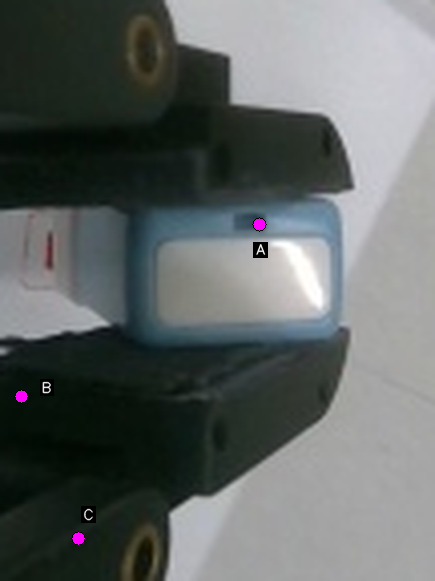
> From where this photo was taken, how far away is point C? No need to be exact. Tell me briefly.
Close to 73 mm.
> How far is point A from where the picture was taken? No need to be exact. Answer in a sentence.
The camera is 102 mm from point A.
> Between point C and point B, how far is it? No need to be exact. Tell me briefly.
approx 23 mm
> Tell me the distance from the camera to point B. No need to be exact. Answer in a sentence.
The depth is 93 mm.
